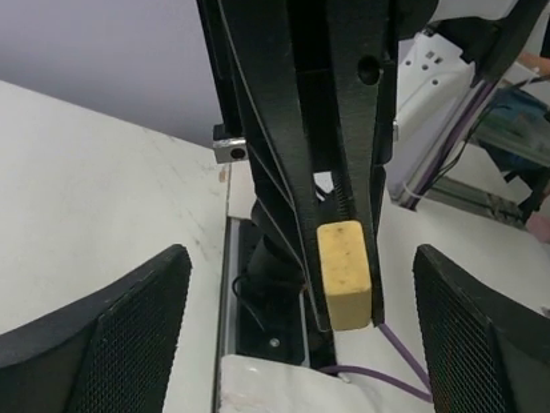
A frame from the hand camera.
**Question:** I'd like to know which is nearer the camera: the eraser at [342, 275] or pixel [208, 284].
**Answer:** the eraser at [342, 275]

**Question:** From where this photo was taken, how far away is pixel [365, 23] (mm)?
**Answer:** approximately 157 millimetres

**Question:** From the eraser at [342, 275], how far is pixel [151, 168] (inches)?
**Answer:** approximately 21.9 inches

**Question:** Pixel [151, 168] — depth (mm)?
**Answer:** approximately 675 millimetres

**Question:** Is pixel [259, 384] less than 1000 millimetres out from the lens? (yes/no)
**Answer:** yes

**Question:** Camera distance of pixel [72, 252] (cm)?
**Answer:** approximately 52.7 centimetres

